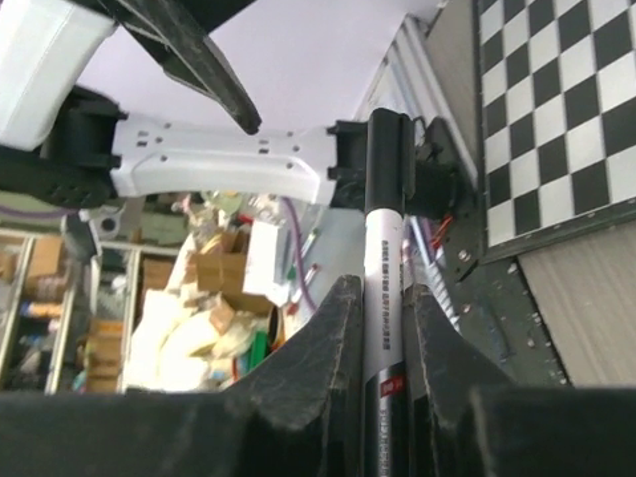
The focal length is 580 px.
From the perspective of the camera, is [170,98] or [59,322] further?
[59,322]

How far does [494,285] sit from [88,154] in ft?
1.235

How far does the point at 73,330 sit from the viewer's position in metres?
4.113

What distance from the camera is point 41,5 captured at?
1.125 ft

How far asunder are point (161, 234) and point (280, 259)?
336.4cm

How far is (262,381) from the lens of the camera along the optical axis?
0.270 ft

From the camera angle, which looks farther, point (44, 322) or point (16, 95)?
point (44, 322)

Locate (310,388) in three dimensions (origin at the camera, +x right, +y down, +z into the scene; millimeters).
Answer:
(-1, 20, 80)

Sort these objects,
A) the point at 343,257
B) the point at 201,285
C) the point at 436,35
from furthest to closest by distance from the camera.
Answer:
the point at 201,285
the point at 343,257
the point at 436,35

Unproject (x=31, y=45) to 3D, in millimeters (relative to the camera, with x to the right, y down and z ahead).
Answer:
(-175, -120, 376)

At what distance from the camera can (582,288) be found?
1.399 feet

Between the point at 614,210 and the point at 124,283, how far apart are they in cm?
417.3

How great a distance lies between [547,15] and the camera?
47.2 centimetres

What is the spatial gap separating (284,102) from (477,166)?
1.364 feet

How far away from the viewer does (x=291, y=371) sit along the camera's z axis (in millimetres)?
87

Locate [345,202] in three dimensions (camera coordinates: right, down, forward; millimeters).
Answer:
(29, -35, 556)

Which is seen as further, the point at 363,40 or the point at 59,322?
the point at 59,322

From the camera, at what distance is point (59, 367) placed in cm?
392.3

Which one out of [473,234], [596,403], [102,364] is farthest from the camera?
[102,364]

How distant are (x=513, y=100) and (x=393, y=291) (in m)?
0.432

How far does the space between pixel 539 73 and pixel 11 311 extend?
422.0cm

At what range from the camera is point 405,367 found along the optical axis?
0.283 ft

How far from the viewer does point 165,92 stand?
83.8 centimetres
